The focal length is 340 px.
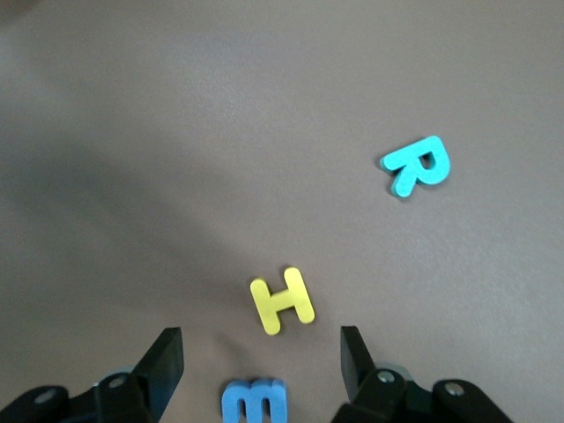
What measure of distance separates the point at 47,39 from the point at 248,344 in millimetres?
226

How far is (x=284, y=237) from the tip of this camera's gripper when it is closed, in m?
0.059

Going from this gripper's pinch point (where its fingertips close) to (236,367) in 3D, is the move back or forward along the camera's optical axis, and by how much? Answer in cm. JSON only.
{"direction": "forward", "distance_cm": 3.6}

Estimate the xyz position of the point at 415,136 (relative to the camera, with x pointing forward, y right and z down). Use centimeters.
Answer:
(19.8, 7.7, -4.5)

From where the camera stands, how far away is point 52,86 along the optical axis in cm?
21.1

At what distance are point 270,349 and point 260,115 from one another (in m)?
0.138

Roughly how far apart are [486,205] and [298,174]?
110 millimetres

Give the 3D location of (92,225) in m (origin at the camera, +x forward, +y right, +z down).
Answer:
(0.207, -0.117, 0.007)

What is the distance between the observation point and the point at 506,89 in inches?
7.73

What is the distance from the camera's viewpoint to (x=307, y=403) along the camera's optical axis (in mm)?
198

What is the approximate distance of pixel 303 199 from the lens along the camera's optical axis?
0.201 m

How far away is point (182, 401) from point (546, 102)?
0.276 meters

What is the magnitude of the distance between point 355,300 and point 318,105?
0.382 ft

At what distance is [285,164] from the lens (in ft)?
0.661

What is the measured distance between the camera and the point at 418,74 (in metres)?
0.199

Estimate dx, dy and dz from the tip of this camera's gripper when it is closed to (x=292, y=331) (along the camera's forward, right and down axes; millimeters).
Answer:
(35, 16, 10)

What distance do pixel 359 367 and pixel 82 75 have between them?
22.5 centimetres

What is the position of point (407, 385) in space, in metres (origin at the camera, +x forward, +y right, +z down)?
(0.108, 0.039, 0.055)

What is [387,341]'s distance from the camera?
0.196 metres

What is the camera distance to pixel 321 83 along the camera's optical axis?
202 mm

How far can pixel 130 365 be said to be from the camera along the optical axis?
20.4 cm

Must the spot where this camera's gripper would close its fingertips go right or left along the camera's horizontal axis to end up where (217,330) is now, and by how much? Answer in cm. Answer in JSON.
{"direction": "left", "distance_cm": 2.9}
